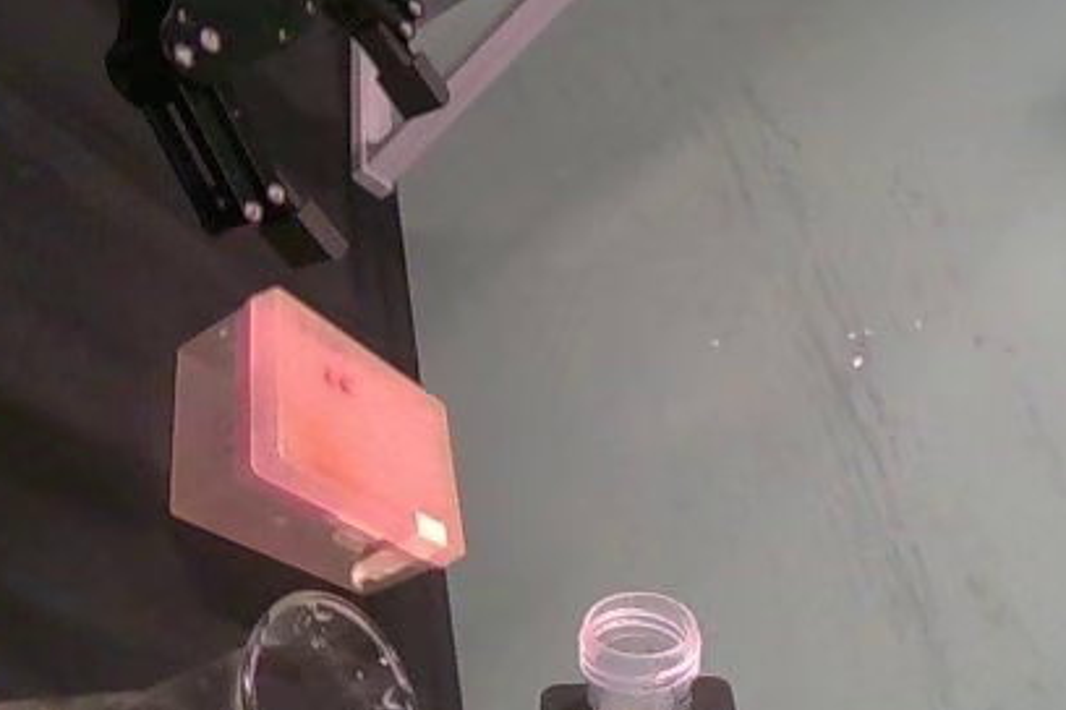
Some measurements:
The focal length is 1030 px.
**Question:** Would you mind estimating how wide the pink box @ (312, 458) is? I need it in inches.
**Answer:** around 5.0 in

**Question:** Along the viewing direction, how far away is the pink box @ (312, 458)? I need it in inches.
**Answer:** around 14.8 in

